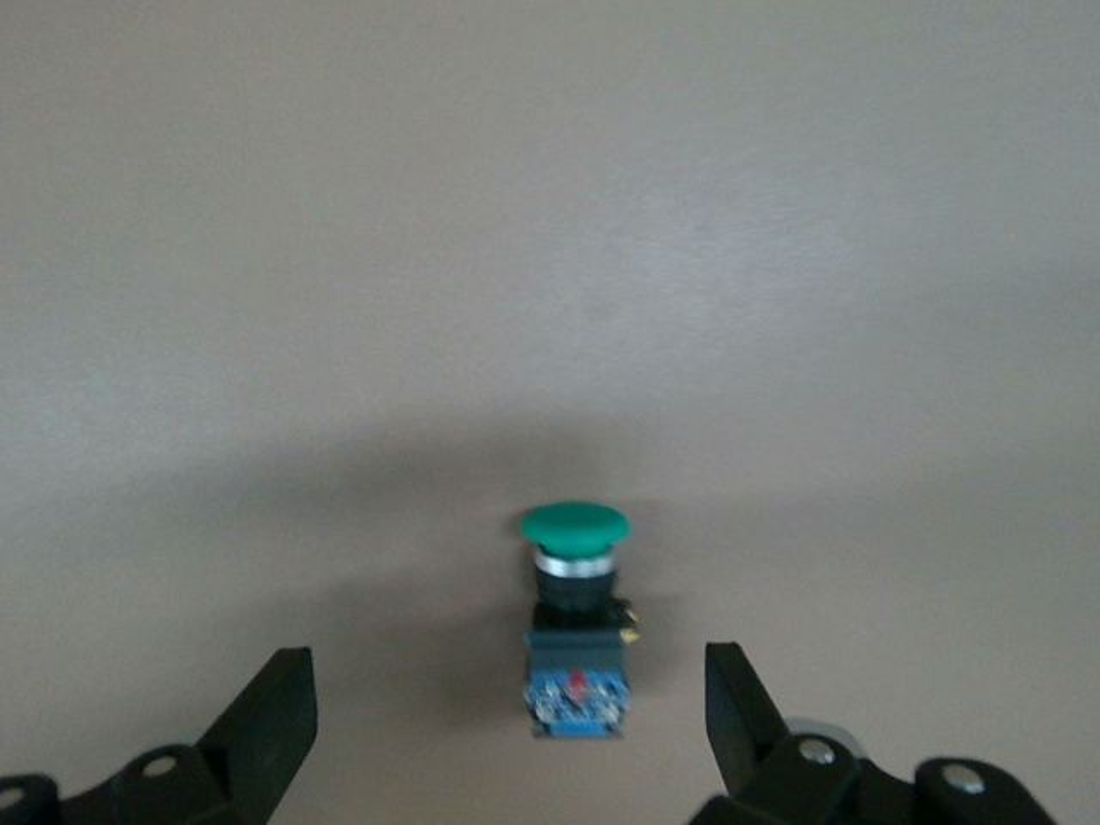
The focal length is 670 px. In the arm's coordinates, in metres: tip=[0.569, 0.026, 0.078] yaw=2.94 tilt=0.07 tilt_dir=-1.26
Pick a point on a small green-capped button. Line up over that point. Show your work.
Small green-capped button: pixel (576, 621)
Going straight down, the gripper lands at: (531, 558)
Offset right in the image ≈ 0.018 m
Offset up in the image ≈ -0.017 m
Image right, in the arm's axes = (cos(yaw), sin(yaw)) = (cos(2.94), sin(2.94)) = (-0.980, 0.200)
Image up, in the arm's axes = (-sin(yaw), cos(yaw)) = (-0.200, -0.980)
Move = offset right · image right + offset up · image up = 0.018 · (-0.980, 0.200) + (-0.017) · (-0.200, -0.980) = (-0.014, 0.020) m
Target = tip + move = (0.569, 0.026) + (-0.014, 0.020) = (0.555, 0.046) m
Distance to move = √((-0.014)² + 0.020²) = 0.024 m
Lined up before moving (within 0.02 m)? 0.024 ≥ 0.02, so no
